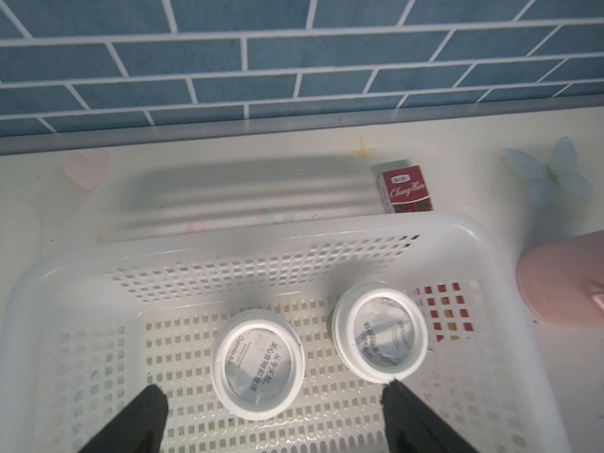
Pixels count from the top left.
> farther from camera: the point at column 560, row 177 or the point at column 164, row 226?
point at column 560, row 177
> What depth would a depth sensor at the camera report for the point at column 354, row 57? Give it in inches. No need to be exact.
11
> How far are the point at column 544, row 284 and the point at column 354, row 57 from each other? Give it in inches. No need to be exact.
12
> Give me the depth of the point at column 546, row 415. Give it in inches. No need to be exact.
7
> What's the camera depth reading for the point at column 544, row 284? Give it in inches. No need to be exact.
12
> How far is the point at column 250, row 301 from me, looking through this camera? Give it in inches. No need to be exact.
10
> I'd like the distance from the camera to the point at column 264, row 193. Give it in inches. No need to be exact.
12
